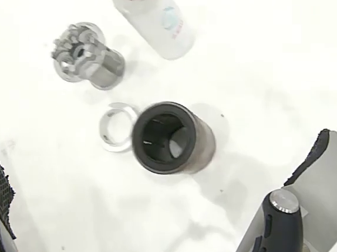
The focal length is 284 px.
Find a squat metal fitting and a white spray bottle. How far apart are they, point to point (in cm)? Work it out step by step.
Squat metal fitting: at (87, 54), depth ≈ 24.4 cm
White spray bottle: at (149, 5), depth ≈ 19.5 cm
Gap across the image ≈ 5.9 cm
Depth gap = 24.4 − 19.5 = 4.9 cm
Distance = √(gap across the image² + depth gap²) = √(5.9² + 4.9²) = 7.7 cm
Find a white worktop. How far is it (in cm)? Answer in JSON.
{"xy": [323, 24], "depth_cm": 22.8}
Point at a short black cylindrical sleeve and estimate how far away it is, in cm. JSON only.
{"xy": [173, 141], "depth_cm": 25.8}
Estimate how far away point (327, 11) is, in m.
0.229
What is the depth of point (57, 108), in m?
0.325
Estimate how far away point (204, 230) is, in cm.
24.0
